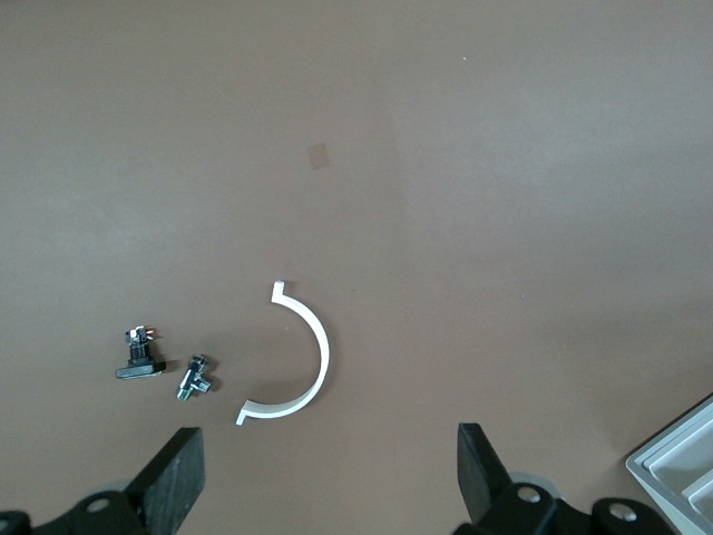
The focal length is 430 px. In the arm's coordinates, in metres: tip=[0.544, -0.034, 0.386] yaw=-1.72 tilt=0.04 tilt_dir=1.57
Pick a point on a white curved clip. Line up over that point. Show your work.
White curved clip: at (253, 409)
Going straight down, the gripper lands at: (365, 291)
Offset right in the picture: about -0.148 m
Offset up in the picture: about -0.152 m
Picture right, in the arm's axes = (cos(yaw), sin(yaw)) = (cos(-1.72), sin(-1.72)) = (-0.149, -0.989)
Picture up, in the arm's axes = (-sin(yaw), cos(yaw)) = (0.989, -0.149)
Move = offset right * picture right + offset up * picture up = -0.148 * (-0.149, -0.989) + (-0.152) * (0.989, -0.149) = (-0.128, 0.169) m
New position = tip + move = (0.544, -0.034) + (-0.128, 0.169) = (0.416, 0.135) m
Length of the move = sqrt((-0.128)^2 + 0.169^2) = 0.212 m
Lined up before the move (within 0.02 m)? 0.212 >= 0.02, so no
